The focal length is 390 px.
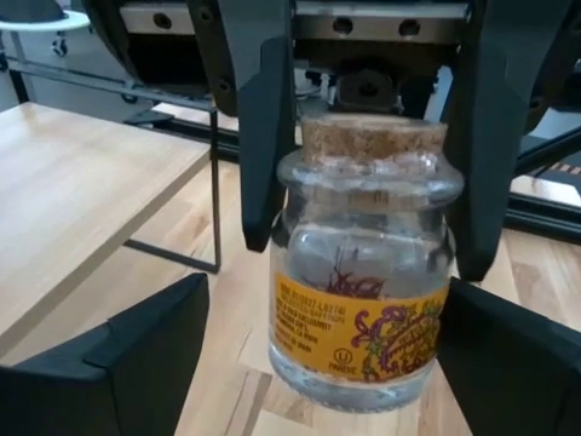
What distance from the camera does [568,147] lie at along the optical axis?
0.473 meters

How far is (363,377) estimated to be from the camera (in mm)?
81

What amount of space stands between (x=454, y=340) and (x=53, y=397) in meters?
0.081

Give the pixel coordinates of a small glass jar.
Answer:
[362,285]

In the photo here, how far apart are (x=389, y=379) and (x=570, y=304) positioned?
0.457m

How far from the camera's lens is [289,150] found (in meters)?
0.093

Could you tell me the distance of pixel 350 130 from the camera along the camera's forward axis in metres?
0.072

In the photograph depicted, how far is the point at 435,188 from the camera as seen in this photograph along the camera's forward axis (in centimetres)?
7.3

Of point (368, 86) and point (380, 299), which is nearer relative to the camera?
point (380, 299)

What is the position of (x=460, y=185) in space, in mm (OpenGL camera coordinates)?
(33, 6, -76)

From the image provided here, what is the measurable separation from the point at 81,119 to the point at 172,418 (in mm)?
338

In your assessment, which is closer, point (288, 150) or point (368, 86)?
point (288, 150)

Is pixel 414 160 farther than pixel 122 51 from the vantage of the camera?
No

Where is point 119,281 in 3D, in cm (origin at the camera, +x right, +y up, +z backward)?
(-17.4, -6.4, -39.2)

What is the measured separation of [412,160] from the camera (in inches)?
2.88

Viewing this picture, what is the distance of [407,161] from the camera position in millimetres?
73

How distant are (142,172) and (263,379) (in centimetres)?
19.1

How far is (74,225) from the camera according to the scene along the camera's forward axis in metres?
0.230
